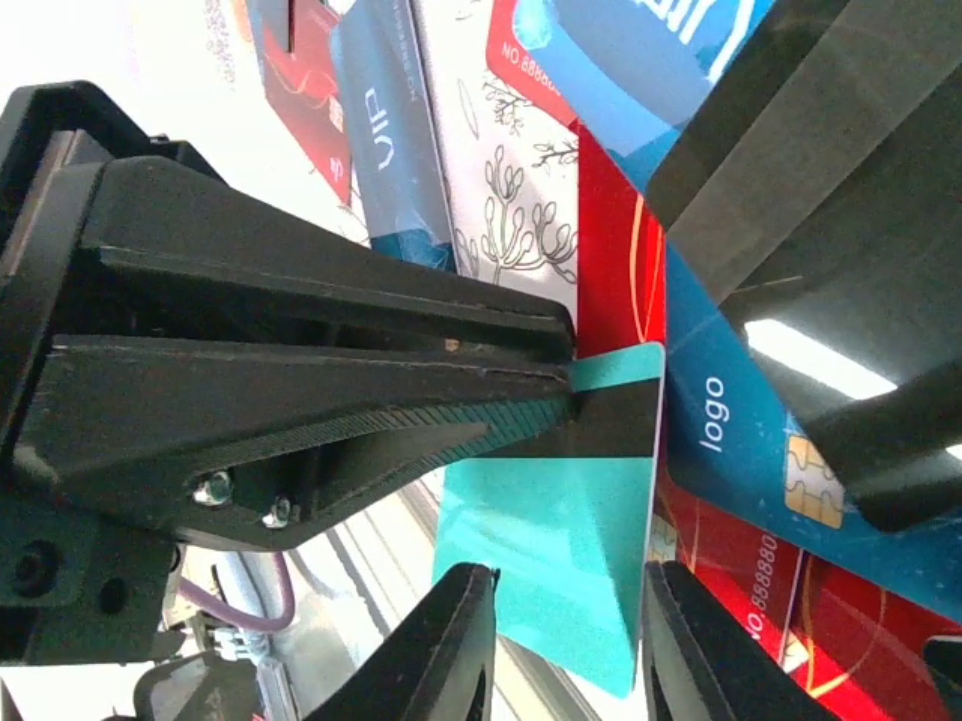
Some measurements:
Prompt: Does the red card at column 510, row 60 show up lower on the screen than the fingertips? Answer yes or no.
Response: No.

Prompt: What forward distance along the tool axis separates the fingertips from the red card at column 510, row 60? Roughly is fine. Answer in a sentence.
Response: The approach-axis offset between the TCP and the red card at column 510, row 60 is 6 centimeters.

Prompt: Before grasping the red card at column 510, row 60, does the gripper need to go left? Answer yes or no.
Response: Yes.

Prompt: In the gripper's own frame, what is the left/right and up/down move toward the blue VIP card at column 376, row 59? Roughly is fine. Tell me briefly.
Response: Shift 5 centimeters to the left and 7 centimeters up.

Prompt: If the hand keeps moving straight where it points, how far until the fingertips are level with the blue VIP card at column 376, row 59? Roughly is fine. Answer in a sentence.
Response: For the fingertips to be even with the blue VIP card at column 376, row 59, the arm must advance 11 centimeters.

